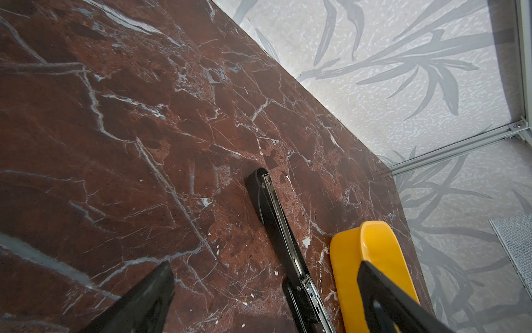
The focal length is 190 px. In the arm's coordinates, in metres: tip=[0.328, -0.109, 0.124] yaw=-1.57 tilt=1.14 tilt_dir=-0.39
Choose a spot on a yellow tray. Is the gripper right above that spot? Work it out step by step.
Yellow tray: at (348, 245)
Going straight down, the gripper lands at: (181, 279)
Gap right in the image ≈ 0.231 m
Gap up in the image ≈ 0.043 m
Image right, in the arm's axes = (cos(yaw), sin(yaw)) = (cos(-1.57), sin(-1.57)) = (0.001, -1.000)
Image up, in the arm's axes = (-sin(yaw), cos(yaw)) = (1.000, 0.001)
Move = gap right * image right + gap up * image up = 0.231 * (0.001, -1.000) + 0.043 * (1.000, 0.001) = (0.043, -0.231) m
Goal = tip + move = (0.328, -0.109) + (0.043, -0.231) = (0.371, -0.340) m
Length of the move = sqrt(0.043^2 + (-0.231)^2) = 0.235 m
Lined up (within 0.02 m)? 0.235 >= 0.02, so no
